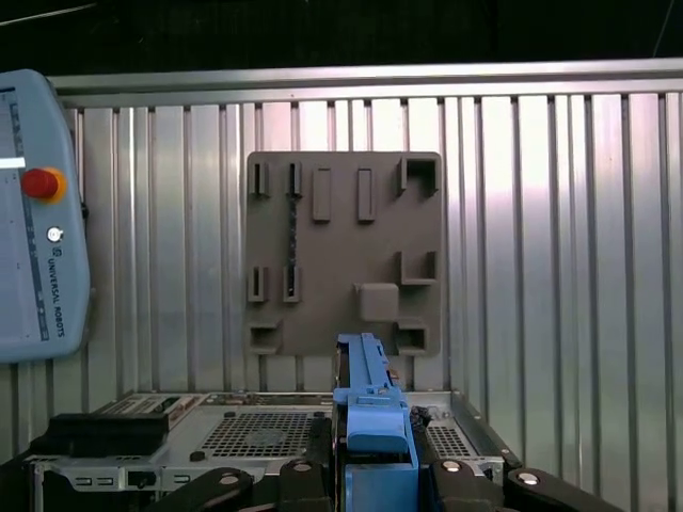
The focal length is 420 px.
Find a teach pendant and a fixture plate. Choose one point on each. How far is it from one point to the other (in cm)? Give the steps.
Teach pendant: at (31, 213), depth ~ 42.1 cm
Fixture plate: at (342, 251), depth ~ 44.4 cm
Gap in the image plane ~ 31.5 cm
Depth gap = 44.4 - 42.1 = 2.3 cm
Distance = sqrt(gap in the image plane**2 + depth gap**2) = sqrt(31.5**2 + 2.3**2) = 31.6 cm
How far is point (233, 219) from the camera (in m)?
0.46
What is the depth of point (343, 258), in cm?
44.4
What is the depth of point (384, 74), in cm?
45.2
